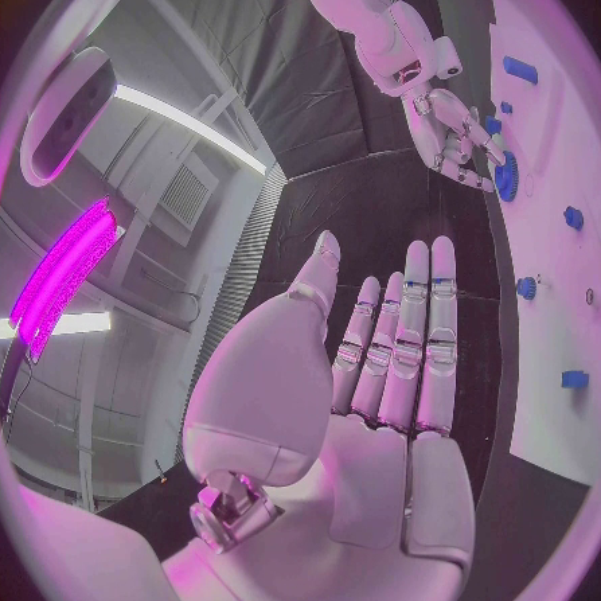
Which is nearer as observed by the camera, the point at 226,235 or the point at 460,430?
the point at 460,430

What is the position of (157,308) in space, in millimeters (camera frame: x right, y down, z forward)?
(-1419, 51, 1498)

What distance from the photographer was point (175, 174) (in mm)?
1617

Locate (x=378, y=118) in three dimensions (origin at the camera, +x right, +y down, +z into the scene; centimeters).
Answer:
(49.8, -97.1, 91.2)

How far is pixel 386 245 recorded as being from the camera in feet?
2.520

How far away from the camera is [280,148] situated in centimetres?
122.7

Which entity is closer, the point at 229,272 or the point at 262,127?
the point at 262,127

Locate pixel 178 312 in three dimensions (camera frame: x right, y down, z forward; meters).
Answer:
(-1.294, 0.091, 1.679)

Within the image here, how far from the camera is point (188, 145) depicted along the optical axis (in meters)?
1.560

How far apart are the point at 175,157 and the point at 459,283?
245.3 cm

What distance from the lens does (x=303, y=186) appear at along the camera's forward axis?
1.295m

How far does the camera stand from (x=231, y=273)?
1.469 m

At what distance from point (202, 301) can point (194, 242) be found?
0.651 m

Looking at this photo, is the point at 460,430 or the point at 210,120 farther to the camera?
the point at 210,120

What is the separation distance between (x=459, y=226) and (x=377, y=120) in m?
0.799

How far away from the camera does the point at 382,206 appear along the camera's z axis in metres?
0.851

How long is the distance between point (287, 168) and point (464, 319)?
56.59 inches

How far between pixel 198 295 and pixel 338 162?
63.54 inches

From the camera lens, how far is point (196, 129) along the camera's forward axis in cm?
111.5

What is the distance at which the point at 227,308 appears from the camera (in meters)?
1.332

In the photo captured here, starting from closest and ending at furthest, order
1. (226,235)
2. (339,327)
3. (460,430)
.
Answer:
1. (460,430)
2. (339,327)
3. (226,235)

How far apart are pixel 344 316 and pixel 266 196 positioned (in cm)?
126.3

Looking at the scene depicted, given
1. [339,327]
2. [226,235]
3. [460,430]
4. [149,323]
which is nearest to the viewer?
[460,430]
